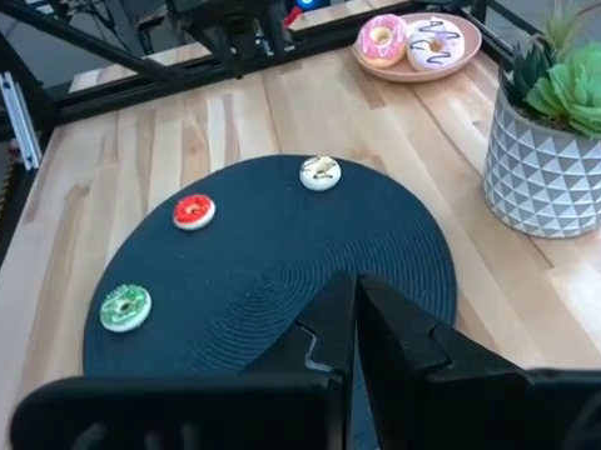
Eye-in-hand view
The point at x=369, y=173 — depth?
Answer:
The point at x=369, y=173 sits about 0.489 m away.
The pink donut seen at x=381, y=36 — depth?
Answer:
The pink donut seen at x=381, y=36 sits about 0.623 m away.
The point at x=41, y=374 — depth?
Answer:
The point at x=41, y=374 sits about 0.408 m away.
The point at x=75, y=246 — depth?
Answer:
The point at x=75, y=246 sits about 0.518 m away.
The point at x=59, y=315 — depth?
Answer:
The point at x=59, y=315 sits about 0.452 m away.
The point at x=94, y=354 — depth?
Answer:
The point at x=94, y=354 sits about 0.404 m away.
